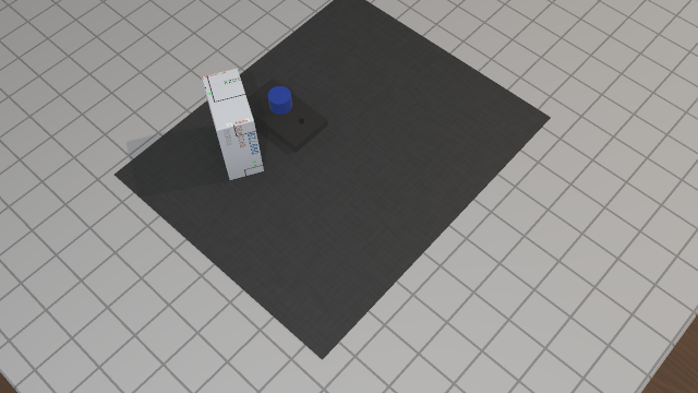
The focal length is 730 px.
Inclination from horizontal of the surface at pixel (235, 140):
90 deg
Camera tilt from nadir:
31 deg
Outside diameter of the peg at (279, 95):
1 inch
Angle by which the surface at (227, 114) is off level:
0 deg
